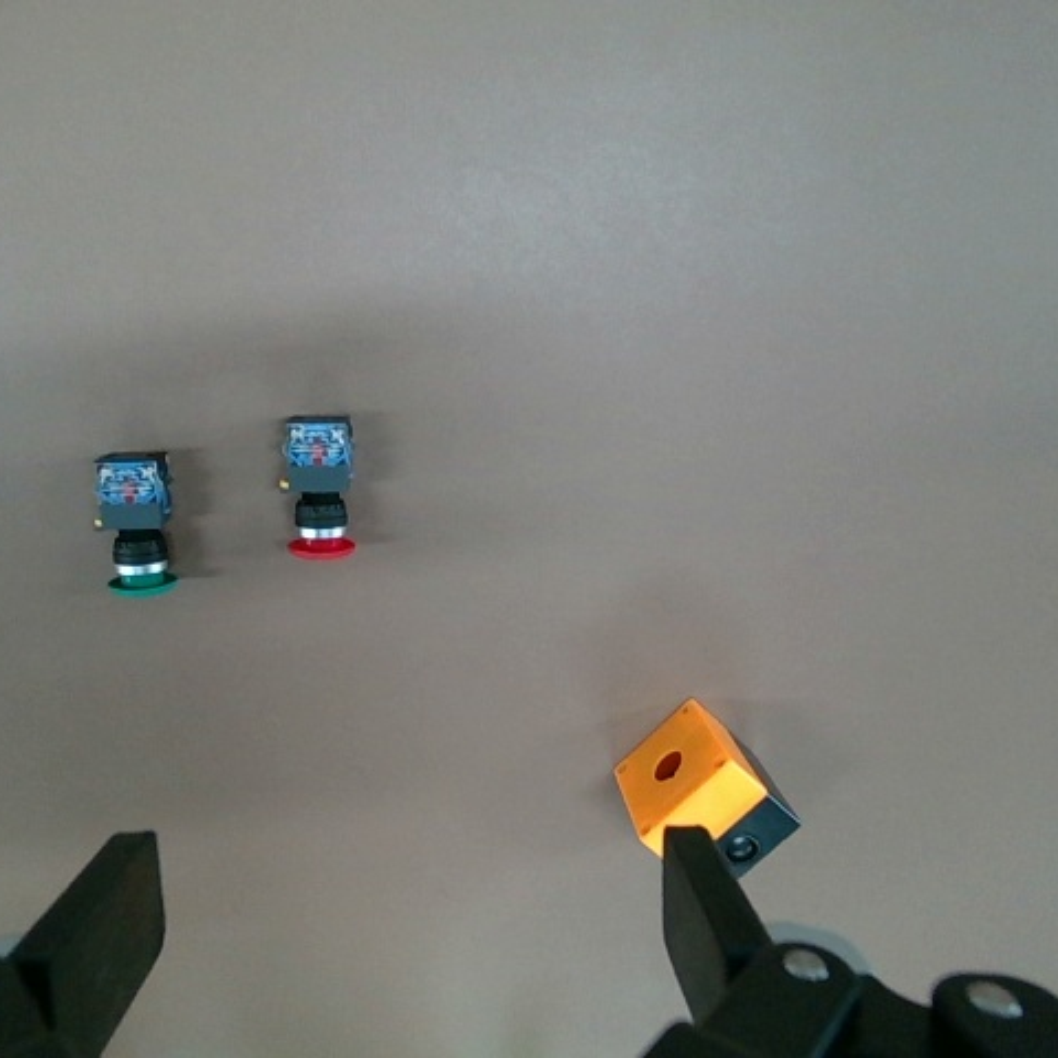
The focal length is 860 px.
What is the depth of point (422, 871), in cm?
57.8
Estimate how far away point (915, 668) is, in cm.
55.2
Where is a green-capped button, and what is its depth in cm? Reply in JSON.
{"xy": [139, 530], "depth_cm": 48.2}
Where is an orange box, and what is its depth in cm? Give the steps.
Location: (702, 792)
Endpoints: (645, 739), (754, 863)
Size in pixels = √((754 - 645)² + (863 - 739)²) = 165 px
True size ≈ 9.6 cm
Distance from the camera = focal length × true size / size in pixels = 860 × 9.6 / 165 = 50.0 cm
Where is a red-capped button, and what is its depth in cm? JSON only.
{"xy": [320, 492], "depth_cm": 47.5}
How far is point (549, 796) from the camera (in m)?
0.566
